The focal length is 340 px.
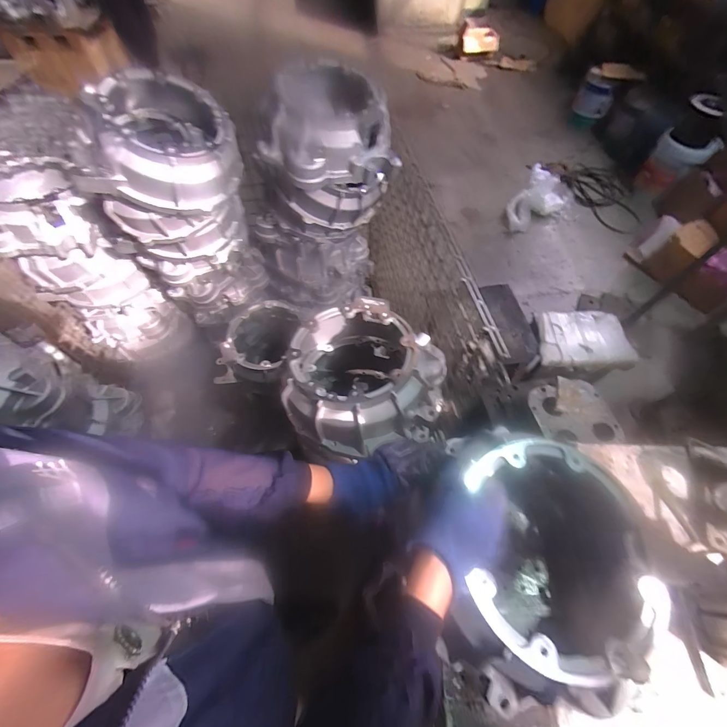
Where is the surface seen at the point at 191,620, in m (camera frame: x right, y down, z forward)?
(-0.106, 0.159, 0.212)

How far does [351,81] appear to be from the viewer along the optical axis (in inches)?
36.62

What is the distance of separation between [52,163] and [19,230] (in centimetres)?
27.4

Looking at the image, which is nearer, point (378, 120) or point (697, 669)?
point (697, 669)

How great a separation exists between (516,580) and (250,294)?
117.0cm

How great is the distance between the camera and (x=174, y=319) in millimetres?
1381

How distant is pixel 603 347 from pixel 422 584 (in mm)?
1266

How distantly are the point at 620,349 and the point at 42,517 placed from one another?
1.517 meters

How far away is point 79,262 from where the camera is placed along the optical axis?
103.1 cm

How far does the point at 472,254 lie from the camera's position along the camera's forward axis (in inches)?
71.17

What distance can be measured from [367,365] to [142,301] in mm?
895

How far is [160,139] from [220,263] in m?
0.336

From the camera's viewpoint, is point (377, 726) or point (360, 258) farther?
point (360, 258)

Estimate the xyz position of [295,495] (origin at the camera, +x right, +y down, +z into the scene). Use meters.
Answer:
(-0.086, 0.166, 0.432)

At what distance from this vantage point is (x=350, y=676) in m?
0.279

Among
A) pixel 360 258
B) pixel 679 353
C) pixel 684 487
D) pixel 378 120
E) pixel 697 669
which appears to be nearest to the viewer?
pixel 697 669

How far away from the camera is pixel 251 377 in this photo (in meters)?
1.033

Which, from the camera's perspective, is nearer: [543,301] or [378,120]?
[378,120]

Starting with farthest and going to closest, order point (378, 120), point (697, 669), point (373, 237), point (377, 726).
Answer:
point (373, 237) > point (378, 120) > point (697, 669) > point (377, 726)

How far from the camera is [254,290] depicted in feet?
4.215

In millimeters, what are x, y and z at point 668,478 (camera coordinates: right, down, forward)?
(521, 197, 586)

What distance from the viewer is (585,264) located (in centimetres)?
191.2

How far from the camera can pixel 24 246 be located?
952mm
